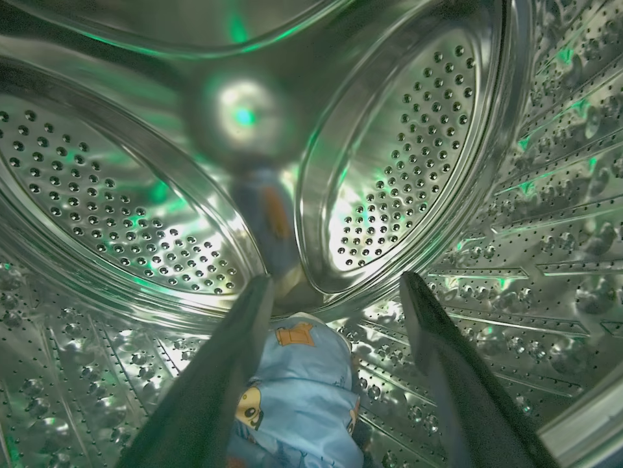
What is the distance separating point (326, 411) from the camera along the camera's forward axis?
23.9cm

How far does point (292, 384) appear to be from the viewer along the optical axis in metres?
0.248

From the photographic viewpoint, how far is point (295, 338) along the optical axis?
281mm

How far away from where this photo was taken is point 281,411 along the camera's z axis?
0.237 metres

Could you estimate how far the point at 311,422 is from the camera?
0.765 ft

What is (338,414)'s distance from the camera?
0.238 m
